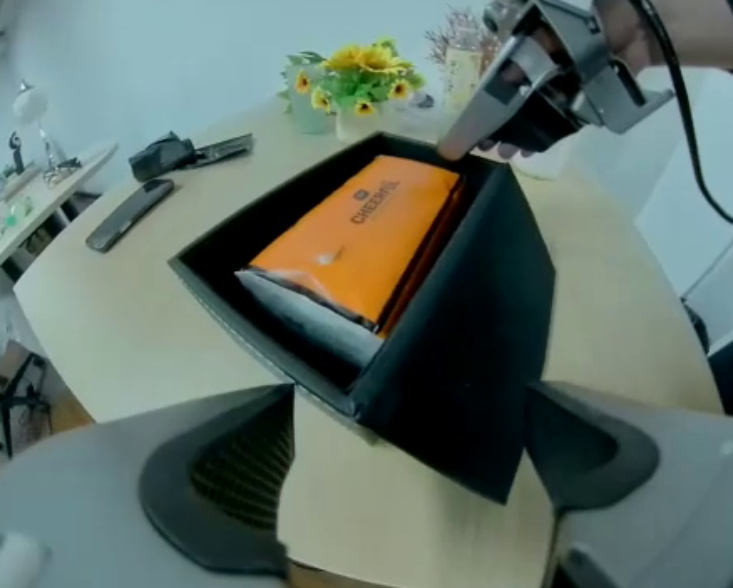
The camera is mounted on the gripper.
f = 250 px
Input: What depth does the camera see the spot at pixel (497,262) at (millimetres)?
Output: About 133 millimetres.
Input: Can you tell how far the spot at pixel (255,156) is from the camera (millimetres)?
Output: About 417 millimetres.
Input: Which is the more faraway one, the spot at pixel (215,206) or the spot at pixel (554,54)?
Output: The spot at pixel (215,206).
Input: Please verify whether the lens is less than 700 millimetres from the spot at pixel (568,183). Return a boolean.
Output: True
